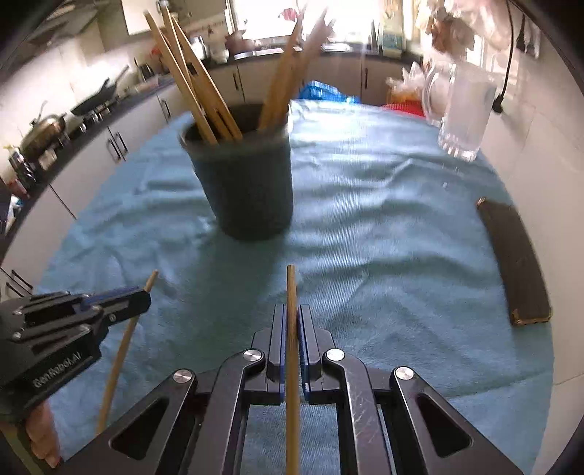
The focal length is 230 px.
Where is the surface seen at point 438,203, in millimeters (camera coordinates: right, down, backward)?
(169, -55, -205)

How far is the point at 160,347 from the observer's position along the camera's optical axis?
0.146 m

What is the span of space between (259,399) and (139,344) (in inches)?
5.70

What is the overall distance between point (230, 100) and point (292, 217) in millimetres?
1453

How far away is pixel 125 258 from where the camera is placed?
0.202m

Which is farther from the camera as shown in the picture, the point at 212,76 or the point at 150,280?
the point at 212,76

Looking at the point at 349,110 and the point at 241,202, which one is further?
the point at 349,110

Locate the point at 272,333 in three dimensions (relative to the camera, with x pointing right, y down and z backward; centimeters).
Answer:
(-0.7, 3.5, -9.2)

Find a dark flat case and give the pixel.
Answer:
[515, 255]

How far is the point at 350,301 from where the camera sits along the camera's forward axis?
0.517 feet

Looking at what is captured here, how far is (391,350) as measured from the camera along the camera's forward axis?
133 millimetres

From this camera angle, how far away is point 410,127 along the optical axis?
0.318 meters

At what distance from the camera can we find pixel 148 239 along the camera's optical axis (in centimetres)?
21.3

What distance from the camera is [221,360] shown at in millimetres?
140

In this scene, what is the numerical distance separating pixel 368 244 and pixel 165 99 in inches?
55.54

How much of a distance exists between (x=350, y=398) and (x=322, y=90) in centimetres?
88.3

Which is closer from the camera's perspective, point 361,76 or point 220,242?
point 220,242

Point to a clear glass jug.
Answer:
[464,113]

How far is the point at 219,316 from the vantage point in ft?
0.523
